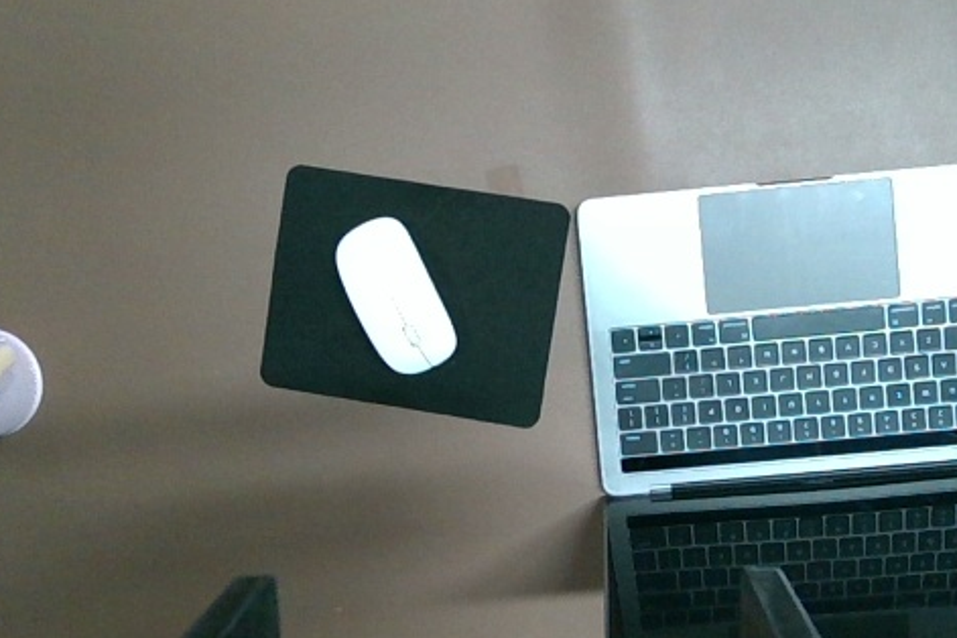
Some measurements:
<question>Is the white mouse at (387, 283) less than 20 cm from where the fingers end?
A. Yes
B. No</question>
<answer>B</answer>
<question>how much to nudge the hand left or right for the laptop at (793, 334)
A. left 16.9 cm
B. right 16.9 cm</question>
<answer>B</answer>
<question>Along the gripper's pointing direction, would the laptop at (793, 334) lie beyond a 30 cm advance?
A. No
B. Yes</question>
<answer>B</answer>
